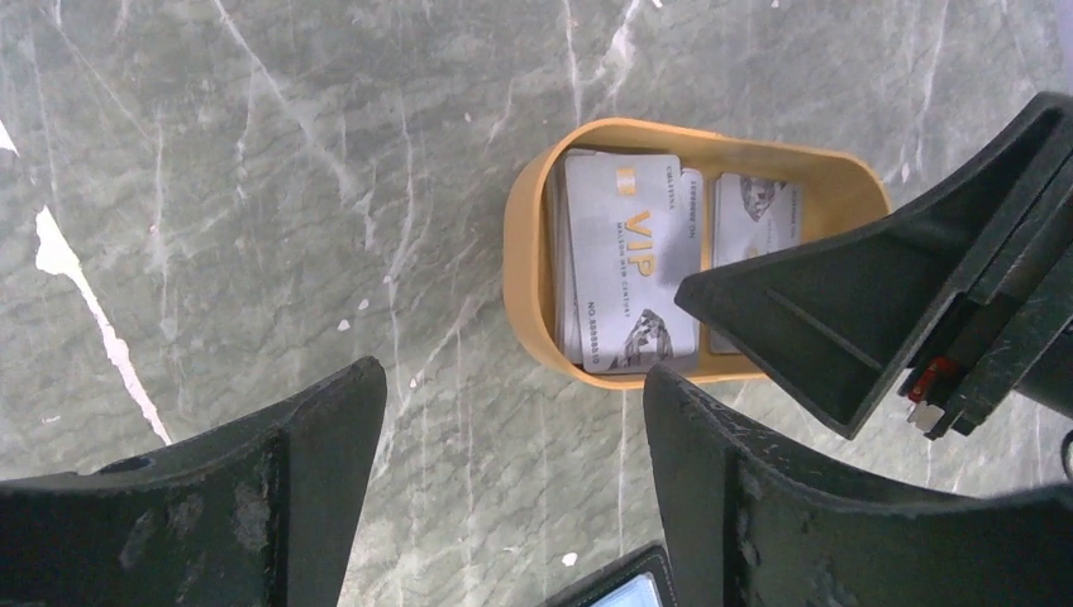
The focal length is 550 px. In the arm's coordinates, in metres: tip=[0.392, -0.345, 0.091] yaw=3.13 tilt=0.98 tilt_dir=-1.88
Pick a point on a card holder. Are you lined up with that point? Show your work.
Card holder: pixel (632, 582)
Spot straight below the gripper: (441, 353)
Offset right in the picture ≈ 0.090 m
Offset up in the picture ≈ -0.107 m
Picture right, in the arm's axes = (cos(yaw), sin(yaw)) = (cos(3.13), sin(3.13)) = (-1.000, 0.012)
Picture up, in the arm's axes = (-sin(yaw), cos(yaw)) = (-0.012, -1.000)
Move = offset right × picture right + offset up × picture up = 0.090 × (-1.000, 0.012) + (-0.107) × (-0.012, -1.000) = (-0.089, 0.108) m
Goal = tip + move = (0.392, -0.345) + (-0.089, 0.108) = (0.303, -0.237) m
Length of the move = √((-0.089)² + 0.108²) = 0.140 m
Lined up (within 0.02 m)? 0.140 ≥ 0.02, so no
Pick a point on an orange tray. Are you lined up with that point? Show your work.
Orange tray: pixel (843, 195)
Spot straight below the gripper: (441, 353)
Offset right in the picture ≈ 0.197 m
Offset up in the picture ≈ 0.079 m
Picture right, in the arm's axes = (cos(yaw), sin(yaw)) = (cos(3.13), sin(3.13)) = (-1.000, 0.012)
Picture up, in the arm's axes = (-sin(yaw), cos(yaw)) = (-0.012, -1.000)
Move = offset right × picture right + offset up × picture up = 0.197 × (-1.000, 0.012) + 0.079 × (-0.012, -1.000) = (-0.198, -0.077) m
Goal = tip + move = (0.392, -0.345) + (-0.198, -0.077) = (0.194, -0.422) m
Length of the move = √((-0.198)² + (-0.077)²) = 0.212 m
Lined up (within 0.02 m)? 0.212 ≥ 0.02, so no
